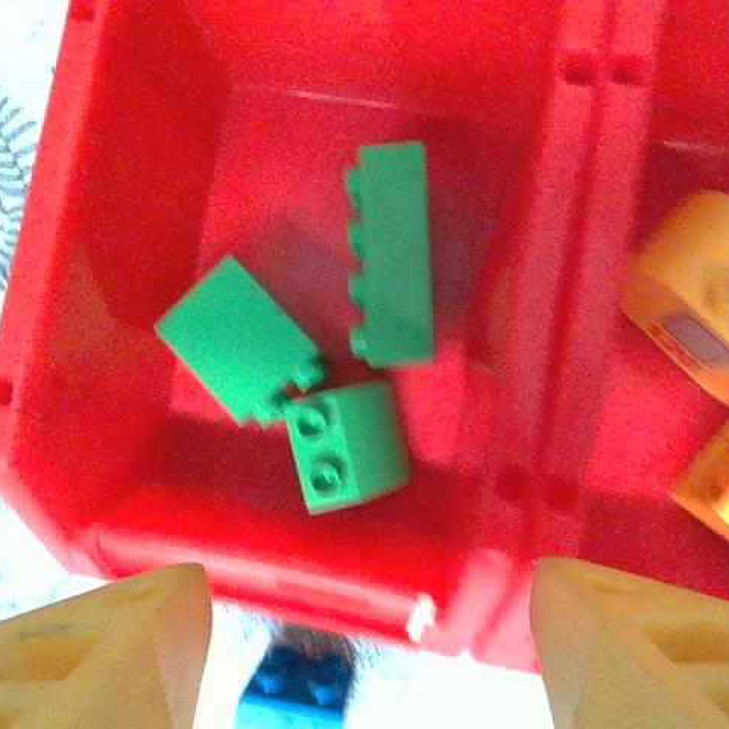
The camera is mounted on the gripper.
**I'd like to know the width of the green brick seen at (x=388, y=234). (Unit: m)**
The green brick seen at (x=388, y=234) measures 0.020 m across.

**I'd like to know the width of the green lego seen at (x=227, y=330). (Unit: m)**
The green lego seen at (x=227, y=330) measures 0.043 m across.

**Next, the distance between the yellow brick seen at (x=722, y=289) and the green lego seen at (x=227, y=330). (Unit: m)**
The straight-line distance between the yellow brick seen at (x=722, y=289) and the green lego seen at (x=227, y=330) is 0.135 m.

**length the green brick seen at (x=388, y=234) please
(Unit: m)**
The overall length of the green brick seen at (x=388, y=234) works out to 0.064 m.

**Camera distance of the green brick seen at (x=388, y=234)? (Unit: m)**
From the viewpoint of this photo, the green brick seen at (x=388, y=234) is 0.171 m away.

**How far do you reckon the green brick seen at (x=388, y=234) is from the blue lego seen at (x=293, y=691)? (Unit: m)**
Straight-line distance, the green brick seen at (x=388, y=234) to the blue lego seen at (x=293, y=691): 0.137 m.

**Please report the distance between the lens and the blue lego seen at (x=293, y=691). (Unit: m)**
Seen from the camera, the blue lego seen at (x=293, y=691) lies at a depth of 0.174 m.

